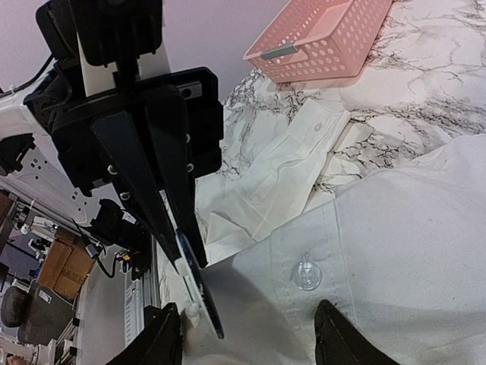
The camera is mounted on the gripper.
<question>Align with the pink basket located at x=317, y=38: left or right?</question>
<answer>right</answer>
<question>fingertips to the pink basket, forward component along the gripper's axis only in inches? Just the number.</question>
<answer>10.6</answer>
